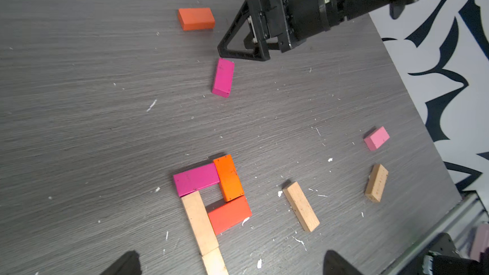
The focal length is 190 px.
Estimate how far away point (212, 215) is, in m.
0.26
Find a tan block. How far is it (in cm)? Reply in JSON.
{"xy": [294, 194], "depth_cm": 30.9}
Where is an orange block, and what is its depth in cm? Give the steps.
Location: (196, 18)
Opposite edges: (179, 19), (214, 18)
Size in pixels = sqrt((214 - 179)^2 + (19 - 18)^2) = 35 px
True size: about 6.4 cm
Depth = focal length * true size / size in pixels = 190 * 6.4 / 35 = 34.7 cm
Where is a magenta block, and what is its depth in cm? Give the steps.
Location: (196, 179)
Opposite edges: (176, 186), (217, 172)
Size in pixels = sqrt((217 - 176)^2 + (186 - 172)^2) = 43 px
True size: about 6.0 cm
Depth = focal length * true size / size in pixels = 190 * 6.0 / 43 = 26.5 cm
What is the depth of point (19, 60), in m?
0.24
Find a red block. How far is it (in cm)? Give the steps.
Location: (234, 212)
Opposite edges: (211, 224), (248, 204)
Size in pixels = sqrt((248 - 211)^2 + (224 - 204)^2) = 42 px
True size: about 5.9 cm
Depth = focal length * true size / size in pixels = 190 * 5.9 / 42 = 26.7 cm
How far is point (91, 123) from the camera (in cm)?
25.1
